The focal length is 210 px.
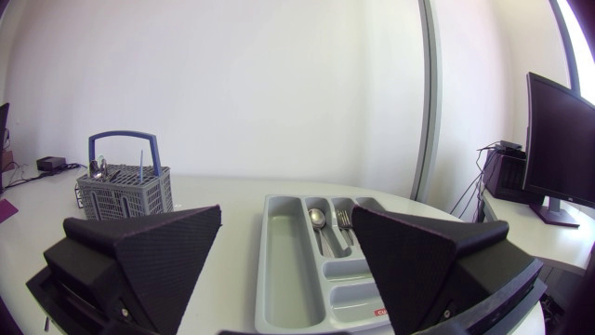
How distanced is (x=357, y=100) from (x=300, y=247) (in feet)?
2.041

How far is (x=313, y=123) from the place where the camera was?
2.617 ft

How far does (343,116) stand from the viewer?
80.3cm

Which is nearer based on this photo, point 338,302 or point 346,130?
point 338,302

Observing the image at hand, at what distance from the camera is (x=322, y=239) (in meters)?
0.413

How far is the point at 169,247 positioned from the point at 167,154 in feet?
2.731

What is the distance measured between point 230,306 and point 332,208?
0.305 meters

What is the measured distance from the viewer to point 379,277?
0.079 m

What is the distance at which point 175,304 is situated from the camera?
61 mm

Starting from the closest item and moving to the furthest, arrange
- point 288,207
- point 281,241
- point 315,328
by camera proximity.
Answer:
point 315,328 → point 281,241 → point 288,207

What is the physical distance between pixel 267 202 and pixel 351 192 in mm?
369

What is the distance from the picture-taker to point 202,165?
78.7 cm

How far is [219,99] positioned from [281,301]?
69.5cm

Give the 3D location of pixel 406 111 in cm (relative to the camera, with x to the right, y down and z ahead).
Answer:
(52.4, -20.4, 82.5)

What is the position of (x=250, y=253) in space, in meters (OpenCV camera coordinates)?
(-0.072, 0.180, 0.362)

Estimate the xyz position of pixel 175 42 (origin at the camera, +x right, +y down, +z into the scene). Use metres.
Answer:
(-0.459, -0.462, 0.672)

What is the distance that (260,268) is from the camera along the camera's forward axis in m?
0.266

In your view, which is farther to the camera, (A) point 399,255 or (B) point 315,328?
(B) point 315,328

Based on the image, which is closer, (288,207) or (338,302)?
(338,302)

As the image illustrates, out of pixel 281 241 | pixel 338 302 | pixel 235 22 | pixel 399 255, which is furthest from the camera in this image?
pixel 235 22

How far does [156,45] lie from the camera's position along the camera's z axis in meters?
0.663

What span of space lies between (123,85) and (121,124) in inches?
6.86

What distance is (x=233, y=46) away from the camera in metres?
0.707
